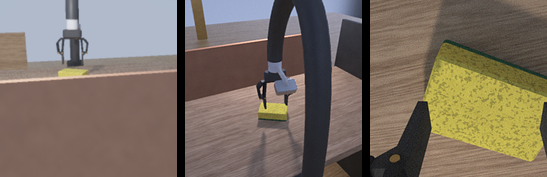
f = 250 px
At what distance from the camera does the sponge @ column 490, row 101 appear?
0.185 meters

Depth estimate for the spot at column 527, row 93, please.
0.177 meters

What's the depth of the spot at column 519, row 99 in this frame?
0.181 meters

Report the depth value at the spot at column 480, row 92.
0.182 meters

